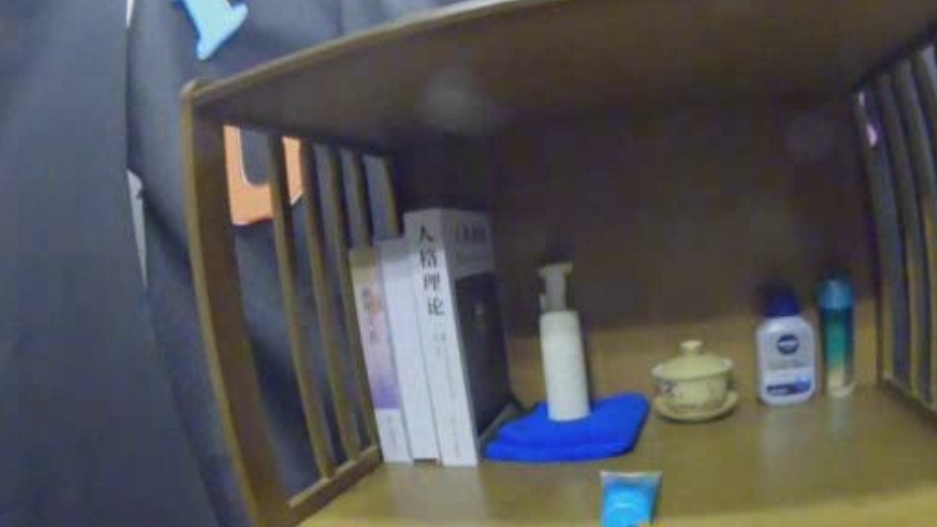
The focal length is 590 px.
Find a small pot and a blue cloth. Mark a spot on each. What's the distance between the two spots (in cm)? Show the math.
Small pot: at (694, 376), depth ≈ 54.8 cm
Blue cloth: at (531, 440), depth ≈ 53.9 cm
Gap in the image plane ≈ 17.2 cm
Depth gap = 54.8 - 53.9 = 0.9 cm
Distance = √(gap in the image plane² + depth gap²) = √(17.2² + 0.9²) = 17.2 cm
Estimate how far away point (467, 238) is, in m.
0.583
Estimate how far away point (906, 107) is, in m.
0.398
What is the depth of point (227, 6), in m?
1.083
